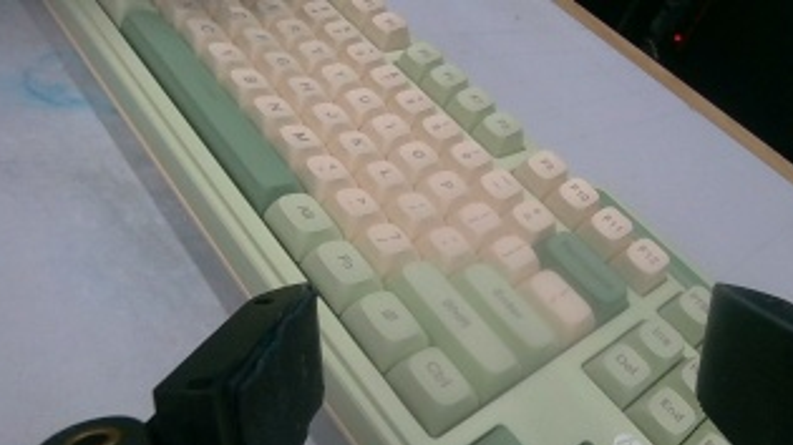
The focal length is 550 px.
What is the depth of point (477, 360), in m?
0.160
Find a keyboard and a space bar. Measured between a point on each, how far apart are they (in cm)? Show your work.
Keyboard: pixel (514, 310), depth ≈ 17.8 cm
Space bar: pixel (255, 167), depth ≈ 18.4 cm
Gap across the image ≈ 9.9 cm
Depth gap = 18.4 - 17.8 = 0.6 cm
Straight-line distance = √(gap across the image² + depth gap²) = √(9.9² + 0.6²) = 9.9 cm
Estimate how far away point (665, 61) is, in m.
1.842
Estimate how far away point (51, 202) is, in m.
0.182
